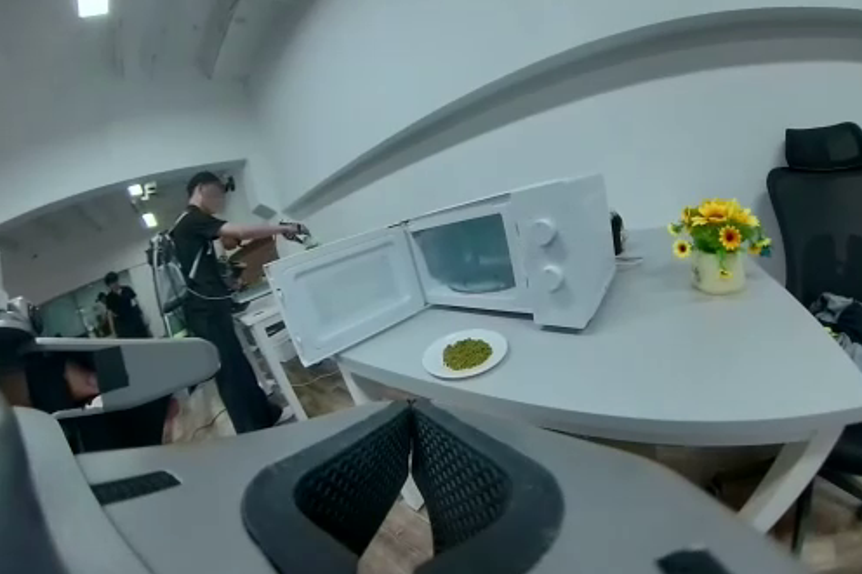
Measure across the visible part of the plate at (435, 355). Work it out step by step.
Real span ≈ 15.2 cm
Edges: (423, 364), (505, 343)
Span in pixels = √((505 − 423)² + (364 − 343)²) = 85 px
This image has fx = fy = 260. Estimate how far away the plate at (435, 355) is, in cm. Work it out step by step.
Distance = focal length × real span / span in pixels = 260 × 15.2 / 85 = 46.5 cm
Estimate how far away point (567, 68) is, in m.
0.853
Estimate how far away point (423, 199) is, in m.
1.574
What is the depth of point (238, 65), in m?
2.077
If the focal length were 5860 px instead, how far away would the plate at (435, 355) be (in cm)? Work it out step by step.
Distance = focal length × real span / span in pixels = 5860 × 15.2 / 85 = 1047.9 cm
